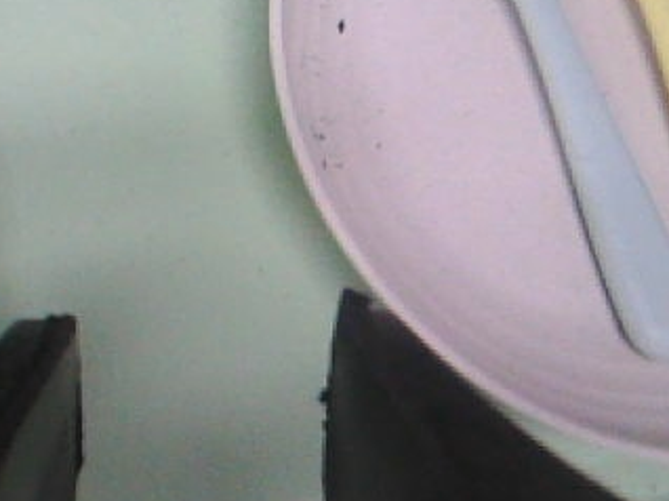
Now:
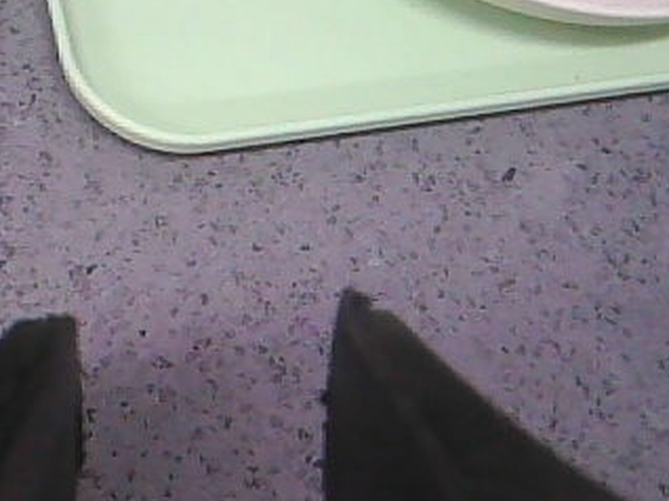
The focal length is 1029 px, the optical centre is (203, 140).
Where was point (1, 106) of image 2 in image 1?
out of view
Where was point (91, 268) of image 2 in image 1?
out of view
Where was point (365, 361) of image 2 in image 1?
on the gripper
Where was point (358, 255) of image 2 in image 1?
out of view
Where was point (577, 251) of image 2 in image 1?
out of view
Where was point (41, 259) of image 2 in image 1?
out of view
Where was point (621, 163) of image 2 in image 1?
out of view
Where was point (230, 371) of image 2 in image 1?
out of view
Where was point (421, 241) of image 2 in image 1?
out of view
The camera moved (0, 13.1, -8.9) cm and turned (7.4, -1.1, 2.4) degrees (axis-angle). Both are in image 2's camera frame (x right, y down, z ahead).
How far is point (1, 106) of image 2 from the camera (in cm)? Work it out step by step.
In image 1: out of view, so can't triangulate
Depth by eye ≈ 28.5 cm
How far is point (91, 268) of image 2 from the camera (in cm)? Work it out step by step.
In image 1: out of view, so can't triangulate
Depth by eye ≈ 26.6 cm
